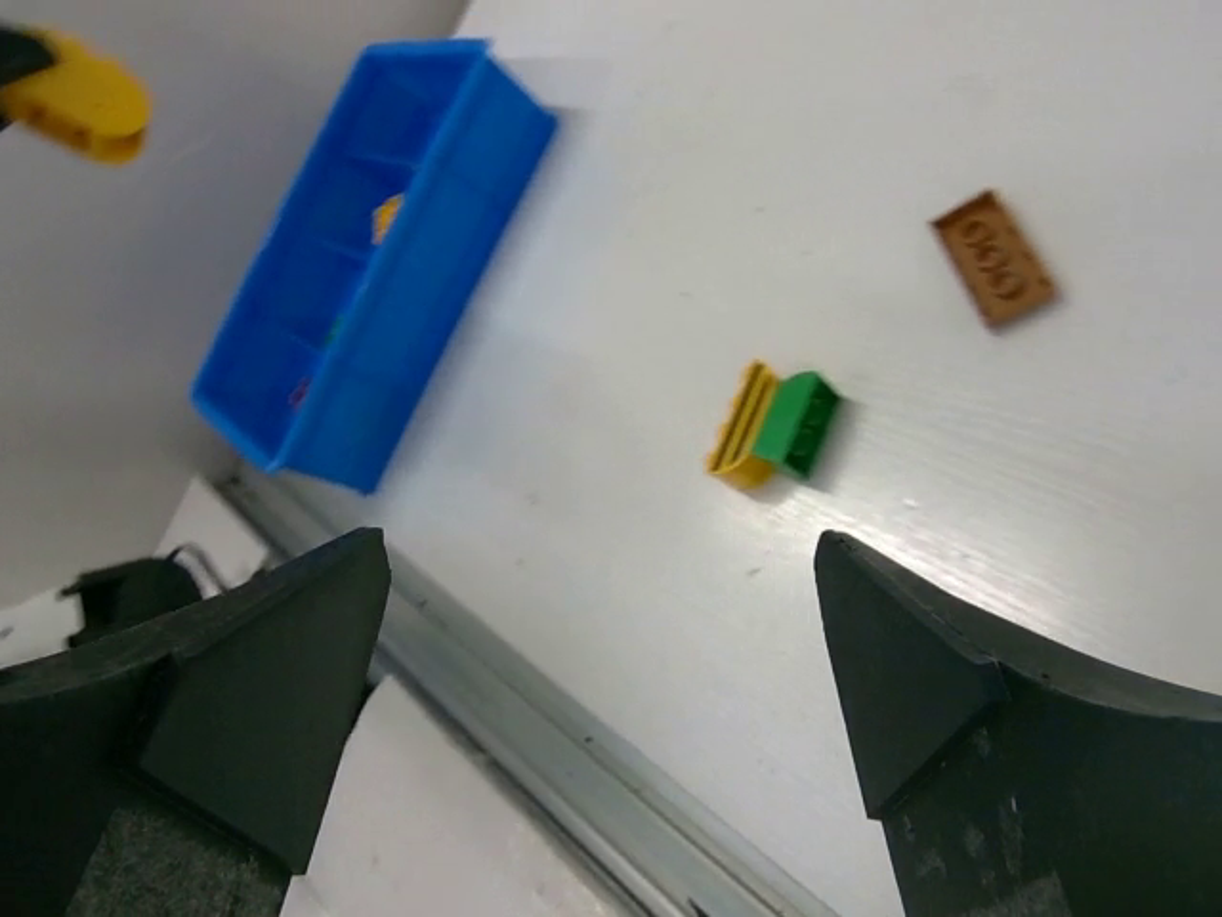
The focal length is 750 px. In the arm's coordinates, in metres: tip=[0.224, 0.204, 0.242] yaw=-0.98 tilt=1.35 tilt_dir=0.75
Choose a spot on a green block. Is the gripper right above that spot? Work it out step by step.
Green block: at (799, 415)
Going straight down, the gripper lands at: (931, 676)
Error right in the picture ≈ -0.032 m
Error up in the picture ≈ 0.118 m
Picture right, in the arm's axes = (cos(yaw), sin(yaw)) = (cos(-0.98), sin(-0.98)) = (0.557, -0.830)
Picture up, in the arm's axes = (-sin(yaw), cos(yaw)) = (0.830, 0.557)
Move = error right × picture right + error up × picture up = -0.032 × (0.557, -0.830) + 0.118 × (0.830, 0.557) = (0.080, 0.092) m
Goal = tip + move = (0.224, 0.204) + (0.080, 0.092) = (0.304, 0.296) m
Length of the move = √(0.080² + 0.092²) = 0.122 m
Lined up (within 0.02 m)? 0.122 ≥ 0.02, so no
